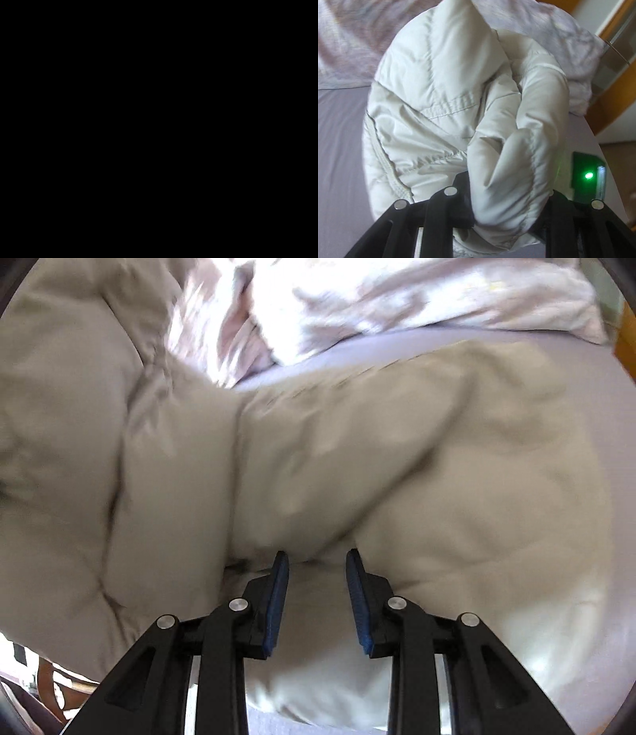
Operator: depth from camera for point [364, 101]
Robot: 12.5 inches
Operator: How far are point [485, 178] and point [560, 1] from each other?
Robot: 23.5 inches
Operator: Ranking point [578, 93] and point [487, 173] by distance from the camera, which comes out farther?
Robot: Point [578, 93]
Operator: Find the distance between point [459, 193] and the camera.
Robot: 3.1 inches
